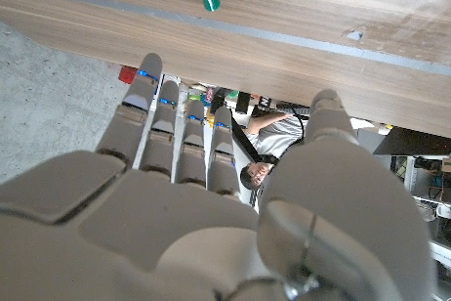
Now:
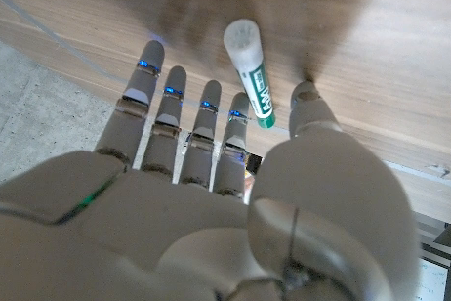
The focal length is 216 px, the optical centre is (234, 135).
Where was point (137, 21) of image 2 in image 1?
out of view
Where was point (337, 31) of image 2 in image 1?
out of view
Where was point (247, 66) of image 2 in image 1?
out of view
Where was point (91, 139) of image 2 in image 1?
[36, 91]
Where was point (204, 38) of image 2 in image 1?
out of view
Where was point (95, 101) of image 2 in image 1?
[31, 46]
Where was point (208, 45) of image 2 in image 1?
out of view
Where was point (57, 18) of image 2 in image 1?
out of view
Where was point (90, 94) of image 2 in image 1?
[24, 37]
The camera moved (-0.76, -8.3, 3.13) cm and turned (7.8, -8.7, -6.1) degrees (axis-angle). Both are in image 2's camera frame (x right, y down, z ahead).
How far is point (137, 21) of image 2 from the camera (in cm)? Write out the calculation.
In image 1: out of view, so can't triangulate
Estimated depth ≈ 15.3 cm
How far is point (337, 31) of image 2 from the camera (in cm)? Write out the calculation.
In image 1: out of view, so can't triangulate
Estimated depth ≈ 9.8 cm
